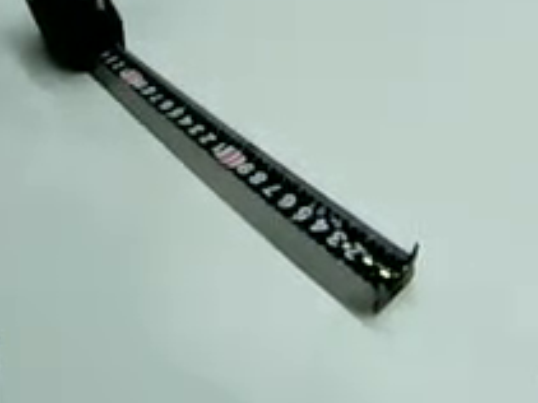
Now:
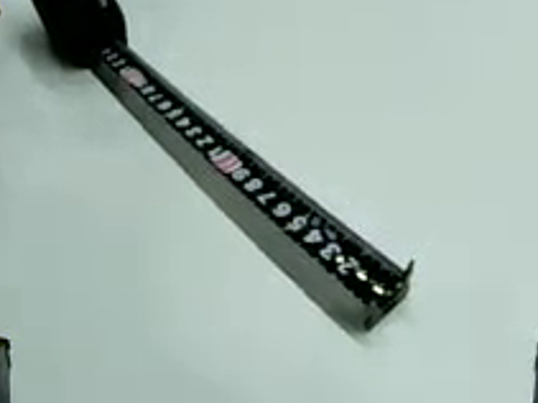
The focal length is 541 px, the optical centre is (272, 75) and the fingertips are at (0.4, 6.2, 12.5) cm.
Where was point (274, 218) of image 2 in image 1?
[279, 209]
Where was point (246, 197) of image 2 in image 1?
[251, 190]
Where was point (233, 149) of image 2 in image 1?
[236, 144]
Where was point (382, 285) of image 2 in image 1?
[388, 269]
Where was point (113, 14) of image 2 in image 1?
[111, 17]
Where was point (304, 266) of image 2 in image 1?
[312, 254]
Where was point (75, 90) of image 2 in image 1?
[73, 91]
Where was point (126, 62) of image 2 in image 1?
[125, 64]
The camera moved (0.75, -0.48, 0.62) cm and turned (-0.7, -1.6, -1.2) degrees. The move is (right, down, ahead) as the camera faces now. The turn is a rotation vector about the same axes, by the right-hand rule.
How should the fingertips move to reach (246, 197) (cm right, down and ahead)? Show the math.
Match in image 1: (251, 190)
Lens distortion: small
Without the rotation = (251, 190) rotated by (0.7, 1.6, 1.2) degrees = (264, 183)
Shift in x = 264 - 246 = 18 px
Pixels from centre = 264 - 272 = -8 px
Depth = (focal length * move right - pixels from centre * move ahead) / shift = (541 * 0.75 - (-8) * 0.62) / 18 = (405.75 - (-4.96)) / 18 = 410.71 / 18 = 22.8 cm
Right of the camera = (x - centre x) * depth / focal length = (246 - 272) * 22.8 / 541 = -1.1 cm
Down from the camera = (y - centre y) * depth / focal length = (197 - 75) * 22.8 / 541 = 5.1 cm
Offset = (right, down, depth) - fingertips = (-1.1, 5.1, 22.8) - (0.4, 6.2, 12.5) = (-1.5, -1.1, 10.3) cm
Would the fingertips close on that exact spot? no
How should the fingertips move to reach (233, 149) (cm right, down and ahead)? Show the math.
Match in image 1: (236, 144)
Lens distortion: small
Without the rotation = (236, 144) rotated by (0.7, 1.6, 1.2) degrees = (250, 137)
Shift in x = 250 - 233 = 17 px
Pixels from centre = 250 - 272 = -22 px
Depth = (focal length * move right - pixels from centre * move ahead) / shift = (541 * 0.75 - (-22) * 0.62) / 17 = (405.75 - (-13.64)) / 17 = 419.39 / 17 = 24.7 cm
Right of the camera = (x - centre x) * depth / focal length = (233 - 272) * 24.7 / 541 = -1.8 cm
Down from the camera = (y - centre y) * depth / focal length = (149 - 75) * 24.7 / 541 = 3.4 cm
Offset = (right, down, depth) - fingertips = (-1.8, 3.4, 24.7) - (0.4, 6.2, 12.5) = (-2.2, -2.8, 12.2) cm
Would the fingertips close on that exact spot? no
